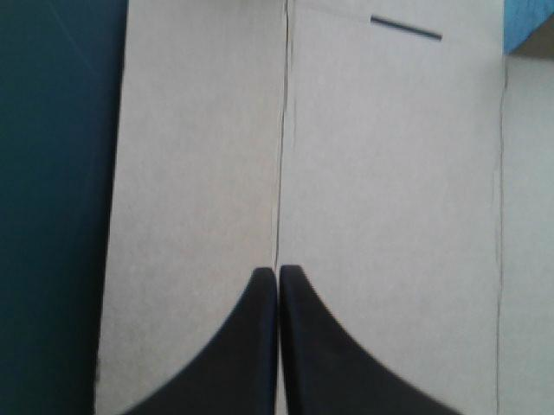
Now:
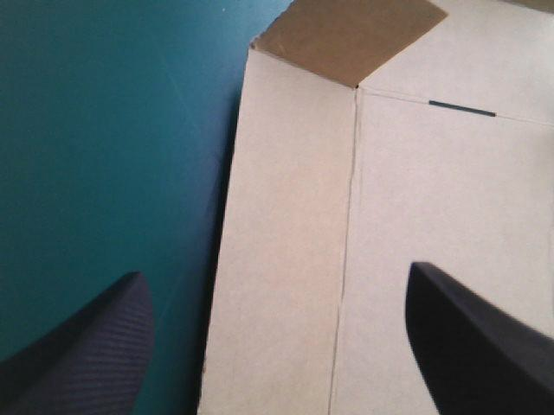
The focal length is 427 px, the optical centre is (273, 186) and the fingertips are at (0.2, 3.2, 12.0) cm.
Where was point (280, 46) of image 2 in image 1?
out of view
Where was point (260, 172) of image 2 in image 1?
[164, 100]
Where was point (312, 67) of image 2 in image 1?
out of view
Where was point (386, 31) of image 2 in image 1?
out of view
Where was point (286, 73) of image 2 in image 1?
out of view
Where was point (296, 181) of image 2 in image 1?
[215, 116]
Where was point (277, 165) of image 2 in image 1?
[188, 92]
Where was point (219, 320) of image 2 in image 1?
[116, 308]
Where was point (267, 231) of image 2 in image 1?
[179, 183]
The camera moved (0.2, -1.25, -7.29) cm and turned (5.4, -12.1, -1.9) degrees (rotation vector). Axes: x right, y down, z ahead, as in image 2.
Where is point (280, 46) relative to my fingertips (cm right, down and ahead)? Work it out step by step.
Same point in image 1: out of view, so can't triangulate
Estimated depth ≈ 29.6 cm
Right of the camera = (x − centre x) × depth / focal length = (280 − 273) × 29.6 / 427 = 0.5 cm
Down from the camera = (y − centre y) × depth / focal length = (46 − 186) × 29.6 / 427 = -9.7 cm
From the fingertips = (right, down, depth) − fingertips = (0.5, -9.7, 29.6) − (0.2, 3.2, 12.0) = (0.3, -12.9, 17.6) cm
Is that point where the fingertips would close? no
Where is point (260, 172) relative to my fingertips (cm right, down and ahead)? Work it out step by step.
Same point in image 1: (164, 100)
Lens distortion: small
Corrected for the turn = (164, 100) rotated by (-5.4, 12.1, 1.9) degrees = (259, 141)
Shift in y = 141 − 172 = -31 px
Pixels from centre = 141 − 186 = -45 px
Depth = (focal length × move down − pixels from centre × move ahead) / shift = (427 × (-1.25) − (-45) × (-7.29)) / (-31) = (-533.75 − 328.05) / (-31) = -861.8 / (-31) = 27.8 cm
Right of the camera = (x − centre x) × depth / focal length = (260 − 273) × 27.8 / 427 = -0.8 cm
Down from the camera = (y − centre y) × depth / focal length = (172 − 186) × 27.8 / 427 = -0.9 cm
From the fingertips = (right, down, depth) − fingertips = (-0.8, -0.9, 27.8) − (0.2, 3.2, 12.0) = (-1.0, -4.1, 15.8) cm
Is that point where the fingertips would close? no
